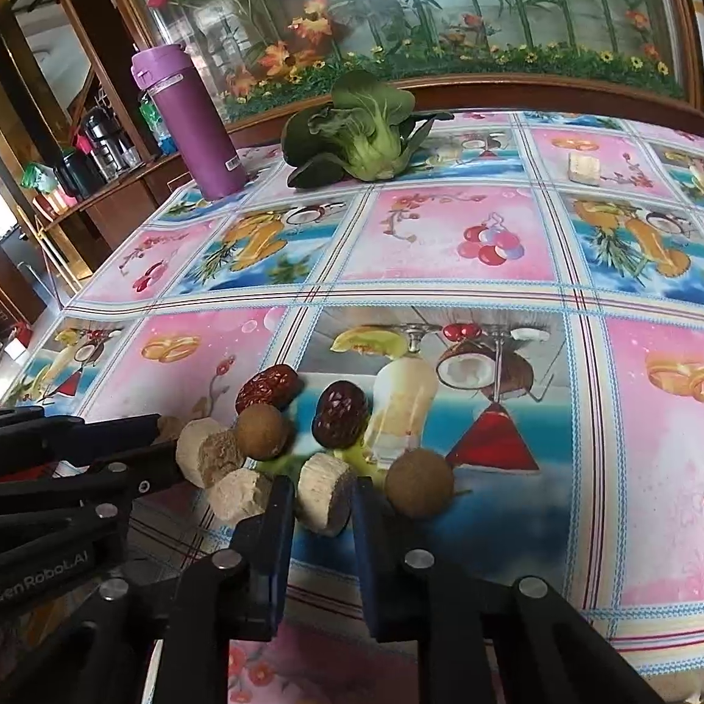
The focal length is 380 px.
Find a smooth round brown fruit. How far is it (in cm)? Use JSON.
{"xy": [419, 483], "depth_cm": 10.8}
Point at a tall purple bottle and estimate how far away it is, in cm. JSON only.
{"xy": [182, 108], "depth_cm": 31.1}
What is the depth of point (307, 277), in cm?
22.3
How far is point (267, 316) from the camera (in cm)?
21.1
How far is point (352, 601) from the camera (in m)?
0.107
